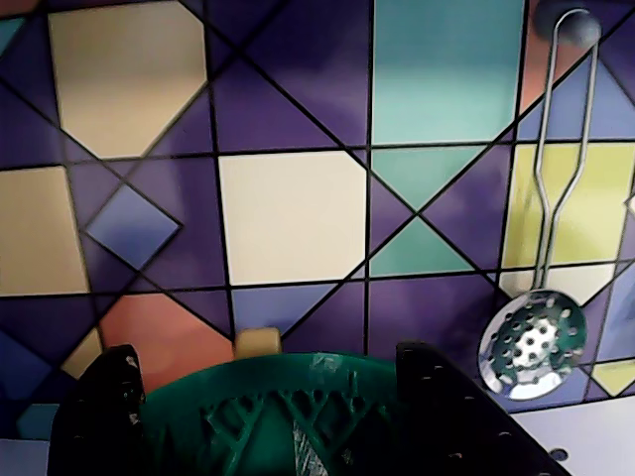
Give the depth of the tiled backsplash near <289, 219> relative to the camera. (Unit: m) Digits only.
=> 0.235
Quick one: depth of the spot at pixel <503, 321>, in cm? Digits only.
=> 25.3
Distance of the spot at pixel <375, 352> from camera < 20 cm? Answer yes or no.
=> No
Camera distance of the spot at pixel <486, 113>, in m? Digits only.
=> 0.230
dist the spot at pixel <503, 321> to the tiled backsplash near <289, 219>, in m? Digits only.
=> 0.093
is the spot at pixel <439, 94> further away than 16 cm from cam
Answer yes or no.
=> Yes
